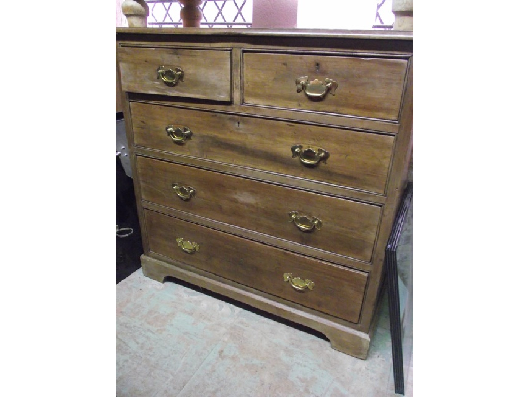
Question: Determine the physical width of the wooden chest of drawers at <270, 166>.
Answer: Best guess: 1035 mm.

Question: The small top drawer at <322, 93> is how far from the brass drawer handle at <316, 87>?
Answer: 23 mm

Question: Length of the drawer front at <270, 145>?
Answer: 811 mm.

Question: What size is the small top drawer at <322, 93> along its longest edge?
Answer: 438 mm.

Question: Please identify which of the wooden chest of drawers at <270, 166> and the small top drawer at <322, 93> is nearest the camera.
Answer: The small top drawer, it seems.

